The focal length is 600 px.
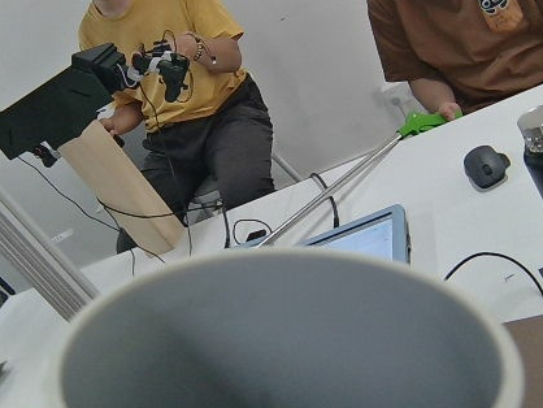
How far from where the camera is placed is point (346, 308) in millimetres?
145

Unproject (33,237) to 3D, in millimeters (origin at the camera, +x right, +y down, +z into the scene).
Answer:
(-307, 43, 757)

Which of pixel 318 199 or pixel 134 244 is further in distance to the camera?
pixel 134 244

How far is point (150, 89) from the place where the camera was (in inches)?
73.07

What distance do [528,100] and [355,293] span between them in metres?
1.20

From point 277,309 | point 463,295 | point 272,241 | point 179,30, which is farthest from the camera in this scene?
point 179,30

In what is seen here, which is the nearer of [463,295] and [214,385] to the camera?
[463,295]

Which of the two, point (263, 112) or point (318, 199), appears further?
point (263, 112)

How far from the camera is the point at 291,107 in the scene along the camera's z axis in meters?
2.74

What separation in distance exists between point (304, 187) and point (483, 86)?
1.726ft

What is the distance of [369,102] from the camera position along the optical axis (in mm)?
2668

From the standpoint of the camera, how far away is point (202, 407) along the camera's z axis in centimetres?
15.0

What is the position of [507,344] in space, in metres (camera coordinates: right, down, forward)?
(0.044, 0.026, 0.115)

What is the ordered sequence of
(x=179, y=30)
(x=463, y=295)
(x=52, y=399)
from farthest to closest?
(x=179, y=30) → (x=463, y=295) → (x=52, y=399)

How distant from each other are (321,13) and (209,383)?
8.156 feet

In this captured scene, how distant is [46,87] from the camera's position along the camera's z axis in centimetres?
137.4

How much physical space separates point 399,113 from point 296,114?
45.4cm

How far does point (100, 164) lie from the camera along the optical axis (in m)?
1.51

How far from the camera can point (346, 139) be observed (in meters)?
2.79

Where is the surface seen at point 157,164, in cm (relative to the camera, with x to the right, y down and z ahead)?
(-36.6, -12.8, 191.1)

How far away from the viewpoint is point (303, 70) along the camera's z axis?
2637mm

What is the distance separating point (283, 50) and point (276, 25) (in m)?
0.11

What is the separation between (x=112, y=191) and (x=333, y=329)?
1.46 meters
